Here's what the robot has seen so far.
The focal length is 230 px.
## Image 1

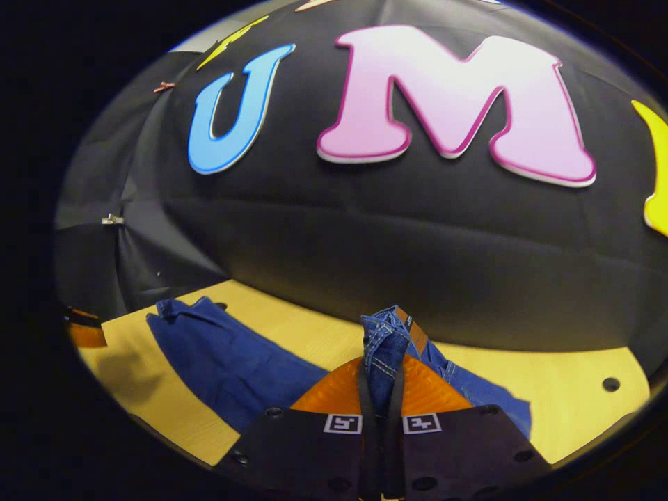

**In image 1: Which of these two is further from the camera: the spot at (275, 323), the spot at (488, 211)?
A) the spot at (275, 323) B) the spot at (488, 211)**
A

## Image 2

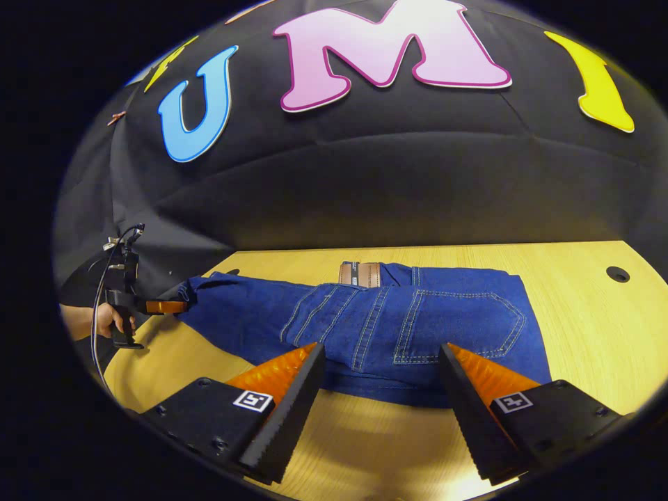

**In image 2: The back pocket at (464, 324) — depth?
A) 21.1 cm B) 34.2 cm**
A

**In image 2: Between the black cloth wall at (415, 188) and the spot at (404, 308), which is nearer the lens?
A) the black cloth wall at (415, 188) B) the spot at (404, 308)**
B

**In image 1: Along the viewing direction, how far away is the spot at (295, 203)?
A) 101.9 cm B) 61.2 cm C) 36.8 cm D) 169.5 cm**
C

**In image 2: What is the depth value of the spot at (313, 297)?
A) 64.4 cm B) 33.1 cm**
B

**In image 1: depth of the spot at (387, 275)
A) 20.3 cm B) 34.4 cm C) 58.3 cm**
B

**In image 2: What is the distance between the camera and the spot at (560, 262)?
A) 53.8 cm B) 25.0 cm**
B

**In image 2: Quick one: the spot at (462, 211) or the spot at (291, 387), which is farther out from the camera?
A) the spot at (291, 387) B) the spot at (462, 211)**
B

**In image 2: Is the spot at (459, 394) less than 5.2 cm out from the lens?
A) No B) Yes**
A

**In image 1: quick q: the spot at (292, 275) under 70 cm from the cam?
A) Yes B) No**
A

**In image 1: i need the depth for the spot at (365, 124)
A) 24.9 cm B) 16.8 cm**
A

